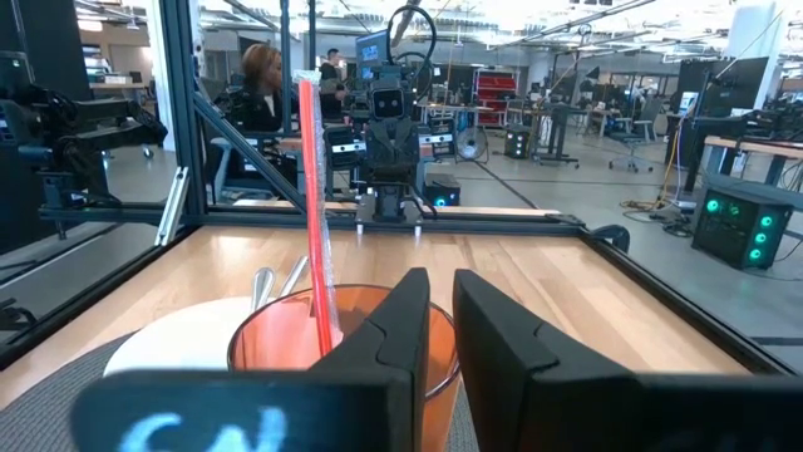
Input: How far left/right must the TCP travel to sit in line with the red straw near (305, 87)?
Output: Should be 2.3 inches left.
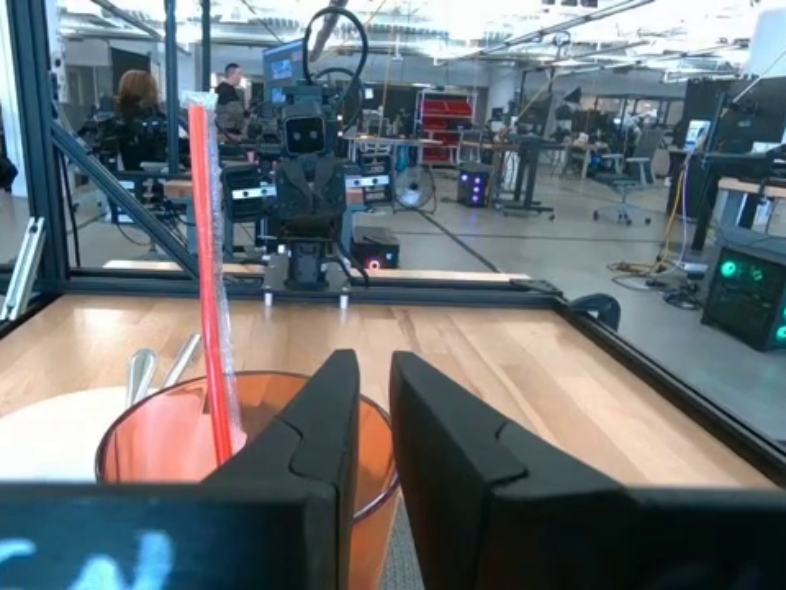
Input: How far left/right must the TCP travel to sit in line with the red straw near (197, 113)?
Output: Should be 2.3 inches left.
